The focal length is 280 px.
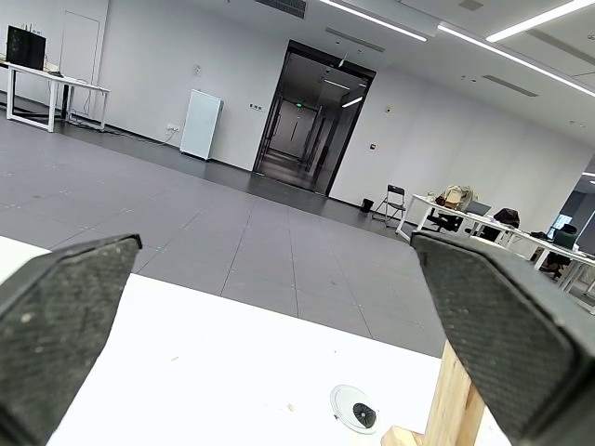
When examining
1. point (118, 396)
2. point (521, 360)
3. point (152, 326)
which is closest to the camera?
point (521, 360)

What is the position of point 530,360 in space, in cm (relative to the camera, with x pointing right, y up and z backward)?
(4.4, -2.4, -5.2)

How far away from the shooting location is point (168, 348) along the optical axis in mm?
316

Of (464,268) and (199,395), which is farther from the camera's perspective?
(199,395)

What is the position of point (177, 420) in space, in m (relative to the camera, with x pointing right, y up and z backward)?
(-0.101, -0.168, -0.250)

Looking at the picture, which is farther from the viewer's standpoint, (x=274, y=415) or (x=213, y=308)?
(x=213, y=308)

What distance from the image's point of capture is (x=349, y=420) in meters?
0.304

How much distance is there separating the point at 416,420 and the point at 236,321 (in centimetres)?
25.2

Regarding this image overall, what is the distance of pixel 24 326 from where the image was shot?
0.164ft

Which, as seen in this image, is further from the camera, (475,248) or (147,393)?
(147,393)

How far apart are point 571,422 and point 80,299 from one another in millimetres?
99

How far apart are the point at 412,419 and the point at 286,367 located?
0.159 metres

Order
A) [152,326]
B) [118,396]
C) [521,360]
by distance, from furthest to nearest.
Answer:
1. [152,326]
2. [118,396]
3. [521,360]

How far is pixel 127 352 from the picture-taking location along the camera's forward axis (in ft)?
0.968

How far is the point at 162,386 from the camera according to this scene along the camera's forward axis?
0.901ft

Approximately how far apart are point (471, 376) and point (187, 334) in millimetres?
335

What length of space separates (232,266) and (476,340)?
2128 mm

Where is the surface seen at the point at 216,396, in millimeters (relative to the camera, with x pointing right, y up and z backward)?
(-75, -165, -282)

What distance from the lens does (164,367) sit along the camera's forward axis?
0.963 ft

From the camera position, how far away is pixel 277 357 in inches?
14.01

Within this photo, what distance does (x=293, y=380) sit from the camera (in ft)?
1.079

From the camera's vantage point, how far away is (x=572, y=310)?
0.164ft

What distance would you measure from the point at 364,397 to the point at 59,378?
0.357 meters
